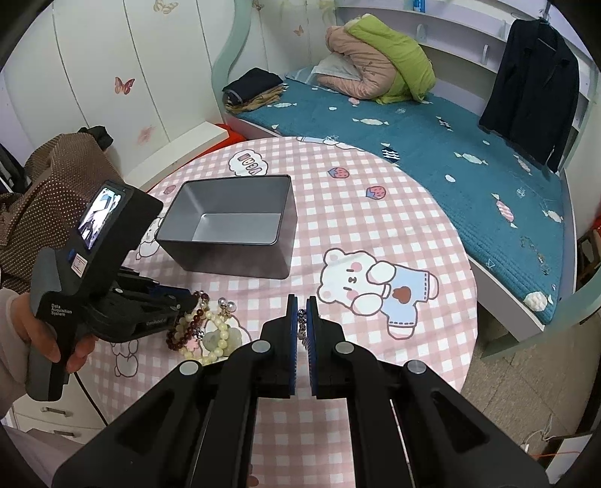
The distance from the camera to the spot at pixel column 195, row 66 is 94 centimetres.
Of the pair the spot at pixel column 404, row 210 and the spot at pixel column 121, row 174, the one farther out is the spot at pixel column 121, row 174.
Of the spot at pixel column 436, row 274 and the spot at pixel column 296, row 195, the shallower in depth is the spot at pixel column 436, row 274.
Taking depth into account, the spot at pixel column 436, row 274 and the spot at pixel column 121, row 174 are 152 centimetres apart.
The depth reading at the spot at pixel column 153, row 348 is 21 centimetres.
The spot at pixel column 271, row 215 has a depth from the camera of 30 centimetres.
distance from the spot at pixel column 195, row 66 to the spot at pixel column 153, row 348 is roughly 142 centimetres
